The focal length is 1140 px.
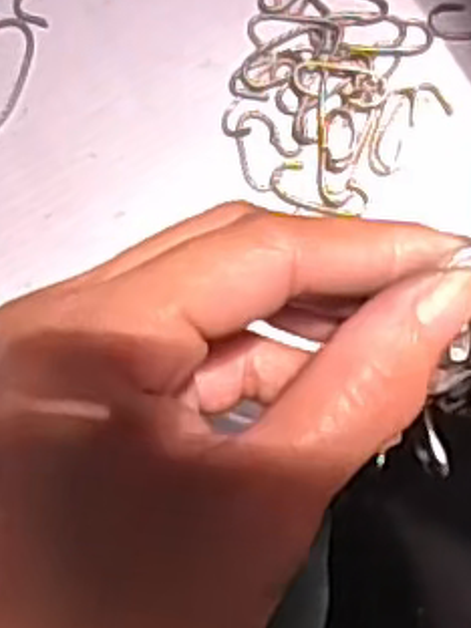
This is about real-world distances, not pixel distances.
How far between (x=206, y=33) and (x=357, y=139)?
0.060 m

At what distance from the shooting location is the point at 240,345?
234 millimetres

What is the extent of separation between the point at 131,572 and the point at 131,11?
0.227m

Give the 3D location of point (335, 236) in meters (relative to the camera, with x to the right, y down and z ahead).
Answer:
(0.017, -0.014, 0.197)

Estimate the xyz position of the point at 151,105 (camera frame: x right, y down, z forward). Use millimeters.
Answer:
(-27, -67, 360)

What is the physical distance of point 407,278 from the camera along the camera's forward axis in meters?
0.201

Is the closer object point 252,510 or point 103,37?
point 252,510

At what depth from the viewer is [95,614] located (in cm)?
18.9

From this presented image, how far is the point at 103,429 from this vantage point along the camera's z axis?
0.604 ft

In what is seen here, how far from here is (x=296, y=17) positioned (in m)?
0.363

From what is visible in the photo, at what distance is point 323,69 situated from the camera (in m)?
0.360

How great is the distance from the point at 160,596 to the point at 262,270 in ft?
0.184

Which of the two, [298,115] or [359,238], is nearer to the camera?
[359,238]

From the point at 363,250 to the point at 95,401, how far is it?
53 mm

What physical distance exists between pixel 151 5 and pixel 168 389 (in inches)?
8.24

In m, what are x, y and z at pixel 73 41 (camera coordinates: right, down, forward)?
(-0.052, -0.088, 0.364)

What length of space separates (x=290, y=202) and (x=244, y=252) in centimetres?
16.7

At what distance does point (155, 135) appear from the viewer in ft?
1.177

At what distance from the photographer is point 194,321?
7.44 inches

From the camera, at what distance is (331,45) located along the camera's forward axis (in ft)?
1.186
